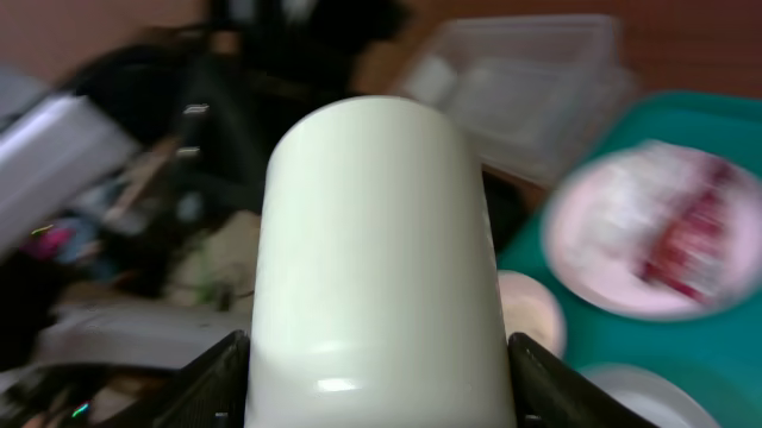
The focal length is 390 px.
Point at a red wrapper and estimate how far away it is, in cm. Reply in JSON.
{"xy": [684, 265], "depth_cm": 34.3}
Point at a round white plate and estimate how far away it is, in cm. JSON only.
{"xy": [610, 287], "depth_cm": 38.1}
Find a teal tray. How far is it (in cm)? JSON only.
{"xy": [703, 352], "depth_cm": 31.5}
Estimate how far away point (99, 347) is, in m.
0.348
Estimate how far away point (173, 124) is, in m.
0.256
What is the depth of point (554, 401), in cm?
7.0
